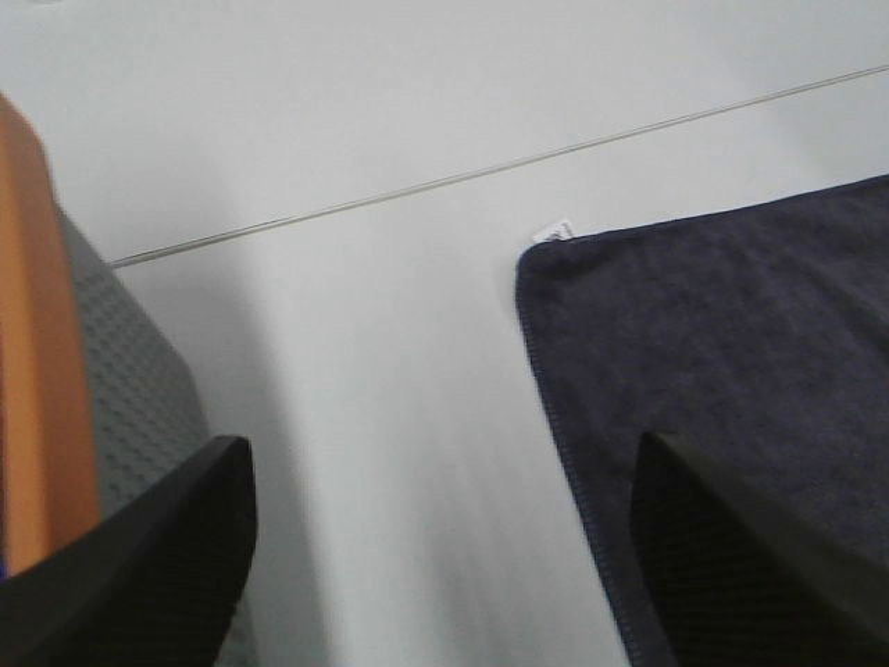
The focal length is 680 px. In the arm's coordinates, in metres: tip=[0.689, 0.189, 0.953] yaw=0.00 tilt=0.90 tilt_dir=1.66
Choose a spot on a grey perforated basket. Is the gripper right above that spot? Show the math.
Grey perforated basket: at (149, 423)
Going straight down, the gripper lands at: (480, 625)
Offset right in the picture ≈ -0.128 m
Offset up in the picture ≈ 0.064 m
Picture right, in the arm's axes = (cos(yaw), sin(yaw)) = (cos(0.00), sin(0.00)) = (1.000, 0.000)
Picture up, in the arm's axes = (-sin(yaw), cos(yaw)) = (0.000, 1.000)
Move = offset right × picture right + offset up × picture up = -0.128 × (1.000, 0.000) + 0.064 × (0.000, 1.000) = (-0.128, 0.064) m
New position = tip + move = (0.689, 0.189) + (-0.128, 0.064) = (0.561, 0.253) m
Distance to move = √((-0.128)² + 0.064²) = 0.143 m
Lined up (within 0.02 m)? 0.143 ≥ 0.02, so no
